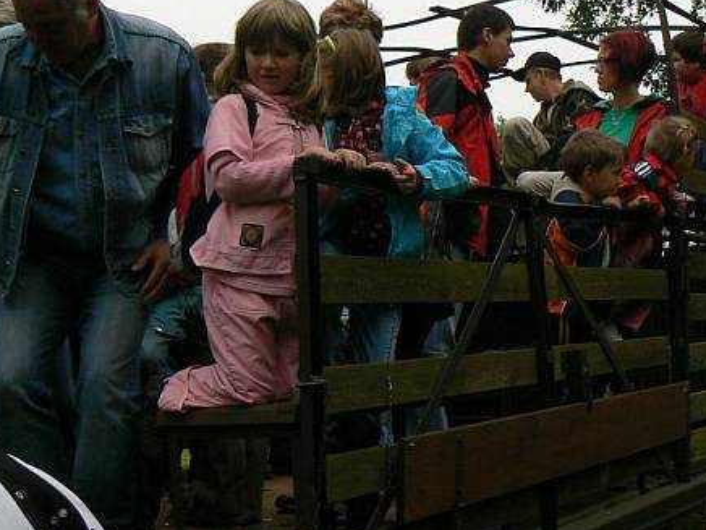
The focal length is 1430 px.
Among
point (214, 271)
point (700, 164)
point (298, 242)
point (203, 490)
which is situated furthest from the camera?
point (700, 164)

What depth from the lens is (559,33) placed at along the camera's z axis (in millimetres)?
7450

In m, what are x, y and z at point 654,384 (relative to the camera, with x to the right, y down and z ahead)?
(1.13, 0.45, 5.34)

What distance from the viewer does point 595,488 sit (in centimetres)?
451

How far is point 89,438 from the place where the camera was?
12.1ft

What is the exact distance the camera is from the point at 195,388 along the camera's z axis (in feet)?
11.4

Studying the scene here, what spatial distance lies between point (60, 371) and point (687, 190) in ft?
9.66

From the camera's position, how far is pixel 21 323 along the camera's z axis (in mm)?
3760

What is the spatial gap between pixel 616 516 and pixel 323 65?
1.74 meters

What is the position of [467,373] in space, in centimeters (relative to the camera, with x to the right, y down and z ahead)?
(30, 29, 381)

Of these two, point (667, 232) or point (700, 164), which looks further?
point (700, 164)

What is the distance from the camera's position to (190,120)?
13.0 ft

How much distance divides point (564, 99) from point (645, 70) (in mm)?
1048

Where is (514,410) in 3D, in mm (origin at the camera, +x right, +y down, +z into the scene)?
(535, 484, 4741)

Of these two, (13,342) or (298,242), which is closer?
(298,242)

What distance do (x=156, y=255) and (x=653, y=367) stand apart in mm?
2041

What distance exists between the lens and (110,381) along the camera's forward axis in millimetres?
3706

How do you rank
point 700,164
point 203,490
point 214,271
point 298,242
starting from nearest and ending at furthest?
point 298,242, point 214,271, point 203,490, point 700,164

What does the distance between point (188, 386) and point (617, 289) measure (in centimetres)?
185

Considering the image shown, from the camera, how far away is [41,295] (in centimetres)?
380

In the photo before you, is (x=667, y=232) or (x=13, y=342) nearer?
(x=13, y=342)

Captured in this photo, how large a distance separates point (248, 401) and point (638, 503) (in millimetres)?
1782

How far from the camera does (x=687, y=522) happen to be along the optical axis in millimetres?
10338
